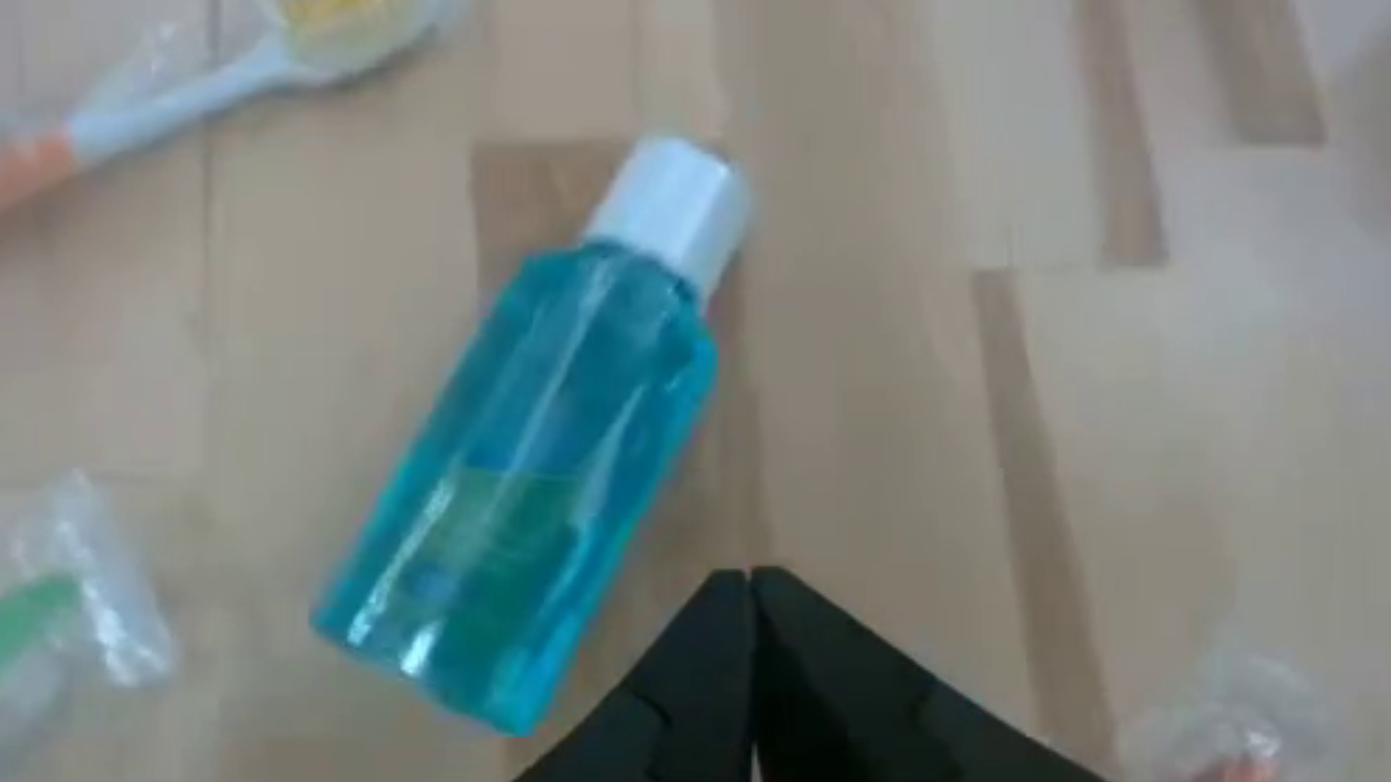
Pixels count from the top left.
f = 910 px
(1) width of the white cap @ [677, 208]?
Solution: 2.2 cm
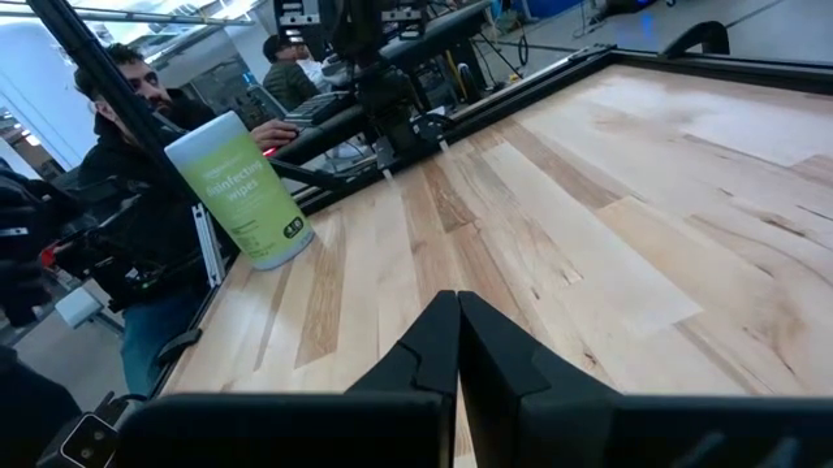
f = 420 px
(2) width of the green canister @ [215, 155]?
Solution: 10.3 cm
